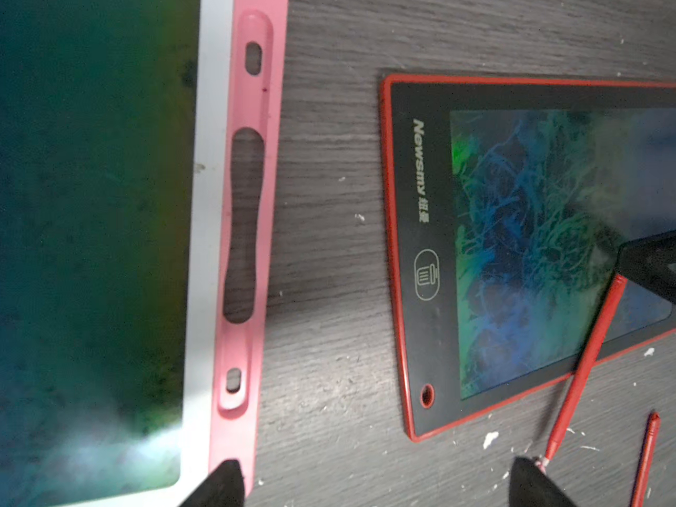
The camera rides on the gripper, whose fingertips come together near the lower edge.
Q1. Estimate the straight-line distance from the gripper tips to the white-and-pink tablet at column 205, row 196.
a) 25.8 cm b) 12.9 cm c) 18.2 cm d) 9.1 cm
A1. d

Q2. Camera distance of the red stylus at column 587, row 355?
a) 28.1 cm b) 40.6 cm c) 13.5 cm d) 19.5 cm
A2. d

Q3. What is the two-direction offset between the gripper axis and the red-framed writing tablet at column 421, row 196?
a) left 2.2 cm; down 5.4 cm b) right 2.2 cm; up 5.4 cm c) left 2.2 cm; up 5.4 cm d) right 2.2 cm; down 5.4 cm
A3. b

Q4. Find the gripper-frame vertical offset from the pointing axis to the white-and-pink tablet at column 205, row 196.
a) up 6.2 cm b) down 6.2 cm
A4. a

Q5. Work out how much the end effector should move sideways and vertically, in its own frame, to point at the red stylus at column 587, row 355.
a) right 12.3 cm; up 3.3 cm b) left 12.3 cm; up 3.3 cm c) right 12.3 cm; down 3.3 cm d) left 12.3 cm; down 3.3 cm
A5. c

